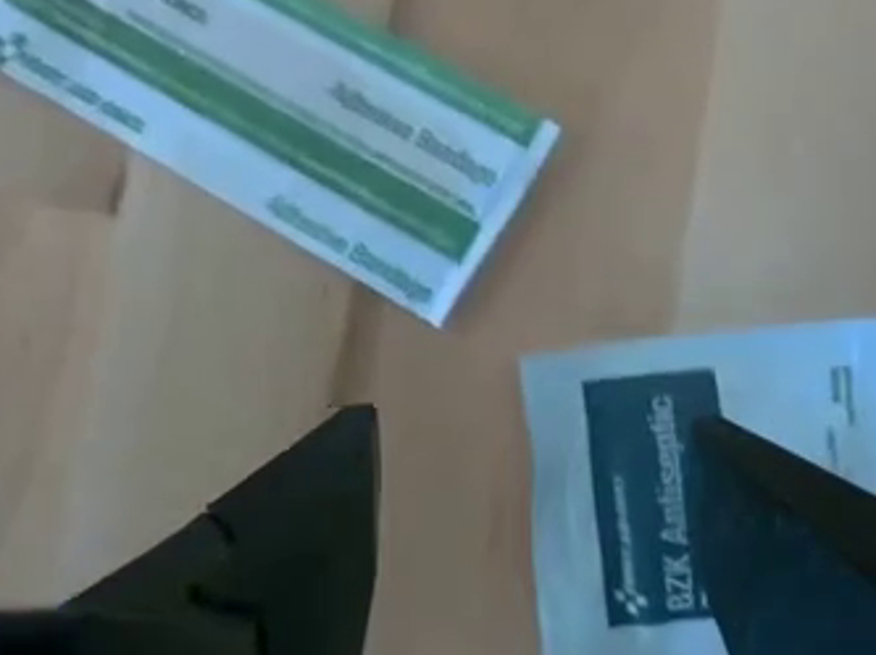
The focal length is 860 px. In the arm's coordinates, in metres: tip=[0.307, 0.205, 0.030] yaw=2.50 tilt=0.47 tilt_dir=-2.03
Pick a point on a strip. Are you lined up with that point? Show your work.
Strip: at (261, 82)
Spot straight below the gripper: (544, 440)
Offset right in the image ≈ -0.043 m
Offset up in the image ≈ 0.055 m
Image right, in the arm's axes = (cos(yaw), sin(yaw)) = (cos(2.50), sin(2.50)) = (-0.801, 0.598)
Image up, in the arm's axes = (-sin(yaw), cos(yaw)) = (-0.598, -0.801)
Move = offset right * image right + offset up * image up = -0.043 * (-0.801, 0.598) + 0.055 * (-0.598, -0.801) = (0.002, -0.070) m
Target = tip + move = (0.307, 0.205) + (0.002, -0.070) = (0.309, 0.135) m
Length of the move = sqrt(0.002^2 + (-0.070)^2) = 0.070 m
Lined up (within 0.02 m)? 0.070 >= 0.02, so no
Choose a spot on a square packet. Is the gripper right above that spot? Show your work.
Square packet: at (635, 509)
Spot straight below the gripper: (544, 440)
Offset right in the image ≈ 0.013 m
Offset up in the image ≈ -0.010 m
Image right, in the arm's axes = (cos(yaw), sin(yaw)) = (cos(2.50), sin(2.50)) = (-0.801, 0.598)
Image up, in the arm's axes = (-sin(yaw), cos(yaw)) = (-0.598, -0.801)
Move = offset right * image right + offset up * image up = 0.013 * (-0.801, 0.598) + (-0.010) * (-0.598, -0.801) = (-0.004, 0.016) m
Target = tip + move = (0.307, 0.205) + (-0.004, 0.016) = (0.303, 0.221) m
Length of the move = sqrt((-0.004)^2 + 0.016^2) = 0.016 m
Lined up (within 0.02 m)? 0.016 < 0.02, so yes
